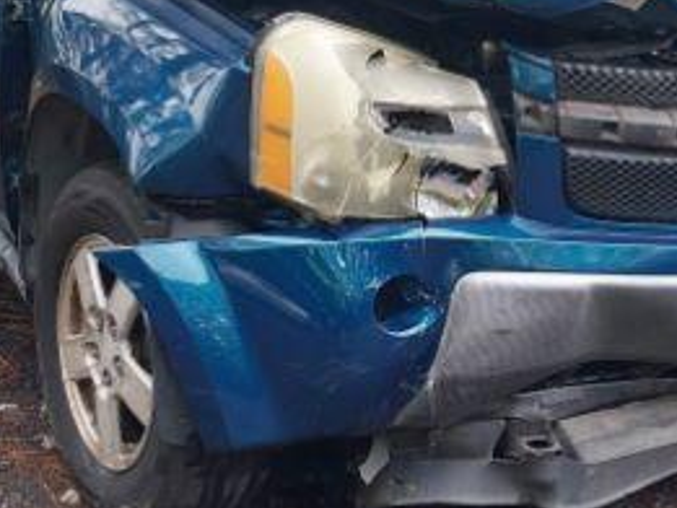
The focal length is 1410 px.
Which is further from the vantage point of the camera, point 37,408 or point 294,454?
point 37,408

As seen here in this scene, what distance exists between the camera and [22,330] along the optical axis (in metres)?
4.30

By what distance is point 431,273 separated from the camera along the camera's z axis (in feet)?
8.27

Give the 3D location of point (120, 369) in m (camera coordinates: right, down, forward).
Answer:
(-0.46, 0.24, 3.03)

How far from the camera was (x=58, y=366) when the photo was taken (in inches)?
129

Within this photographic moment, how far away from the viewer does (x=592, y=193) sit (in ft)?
8.79

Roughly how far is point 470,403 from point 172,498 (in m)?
0.69

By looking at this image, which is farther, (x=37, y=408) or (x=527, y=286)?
(x=37, y=408)

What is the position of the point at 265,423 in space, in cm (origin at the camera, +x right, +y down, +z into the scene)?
(-13, 31, 261)

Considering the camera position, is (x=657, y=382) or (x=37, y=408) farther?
(x=37, y=408)

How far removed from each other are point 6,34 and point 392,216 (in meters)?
1.38

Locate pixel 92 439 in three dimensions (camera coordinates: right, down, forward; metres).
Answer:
(-0.55, 0.41, 3.18)

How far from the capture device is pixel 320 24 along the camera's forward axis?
2.61 metres

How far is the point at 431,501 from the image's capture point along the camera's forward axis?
2764 mm

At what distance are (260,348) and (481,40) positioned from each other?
2.44 ft

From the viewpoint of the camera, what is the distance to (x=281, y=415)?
8.55 feet

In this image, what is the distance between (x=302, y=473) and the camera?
303 cm

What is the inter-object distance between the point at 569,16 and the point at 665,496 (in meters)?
1.22

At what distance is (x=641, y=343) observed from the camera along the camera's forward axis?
8.75 feet

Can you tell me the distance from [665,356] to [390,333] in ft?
1.86

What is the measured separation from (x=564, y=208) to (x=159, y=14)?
3.11 ft
